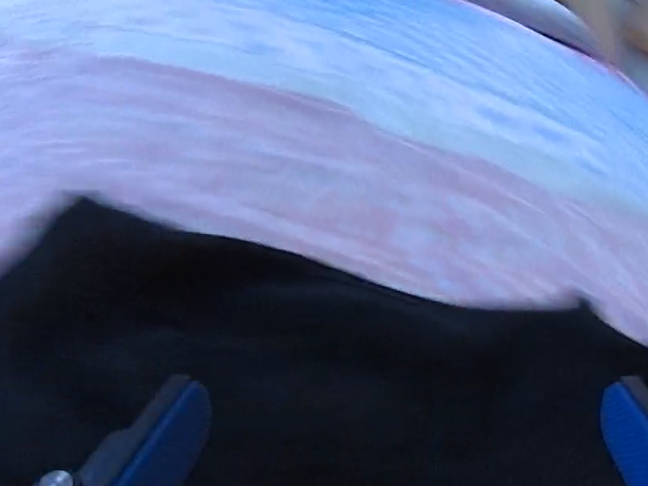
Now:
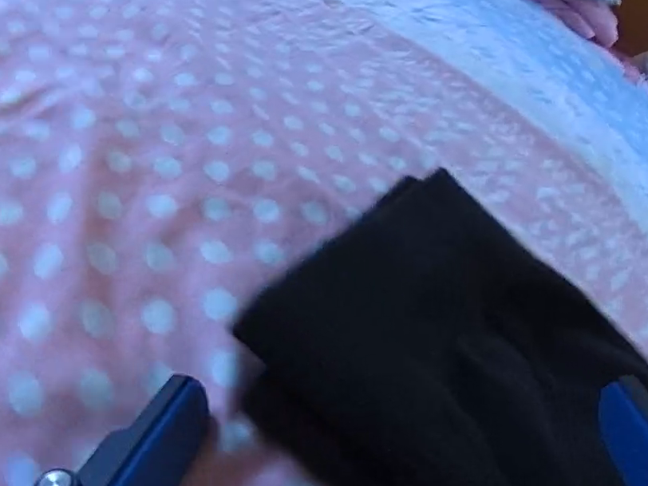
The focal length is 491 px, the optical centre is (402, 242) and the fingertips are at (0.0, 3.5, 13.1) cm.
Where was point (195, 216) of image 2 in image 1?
out of view
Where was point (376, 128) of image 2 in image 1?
[75, 166]
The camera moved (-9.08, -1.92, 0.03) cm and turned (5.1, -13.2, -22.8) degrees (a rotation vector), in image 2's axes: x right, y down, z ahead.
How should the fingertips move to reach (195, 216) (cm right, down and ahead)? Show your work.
Match in image 1: out of view, so can't triangulate
Depth ≈ 15.1 cm
Right of the camera ≈ -6.8 cm
Down from the camera ≈ -0.9 cm
Offset = (right, down, depth) - fingertips = (-6.8, -0.9, 15.1) - (0.0, 3.5, 13.1) = (-6.8, -4.4, 2.0) cm
Between the fingers? no
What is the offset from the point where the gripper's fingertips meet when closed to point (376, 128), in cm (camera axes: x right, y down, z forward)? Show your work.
Match in image 1: (75, 166)
Lens distortion: too large to triangulate
Depth ≈ 25.7 cm
Right of the camera = (x - centre x) * depth / focal length = (376 - 402) * 25.7 / 491 = -1.4 cm
Down from the camera = (y - centre y) * depth / focal length = (128 - 242) * 25.7 / 491 = -6.0 cm
Offset = (right, down, depth) - fingertips = (-1.4, -6.0, 25.7) - (0.0, 3.5, 13.1) = (-1.4, -9.5, 12.6) cm
Between the fingers? no
